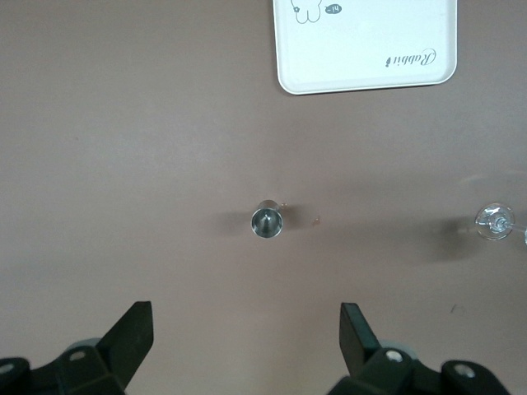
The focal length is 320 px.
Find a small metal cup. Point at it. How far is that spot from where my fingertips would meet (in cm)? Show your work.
Where the fingertips would meet: pixel (246, 321), depth ~ 16.4 cm
Small metal cup: pixel (268, 222), depth ~ 48.3 cm
Ahead = object depth - fingertip depth = 48.3 - 16.4 = 31.9 cm
Right of the fingertips ~ 1.3 cm
Down from the fingertips ~ -3.0 cm
Total distance = sqrt(ahead**2 + right**2 + down**2) = sqrt(31.9**2 + 1.3**2 + (-3.0)**2) = 32.1 cm
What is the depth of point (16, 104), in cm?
58.3
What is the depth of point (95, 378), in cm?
9.1
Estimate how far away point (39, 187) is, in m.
0.60
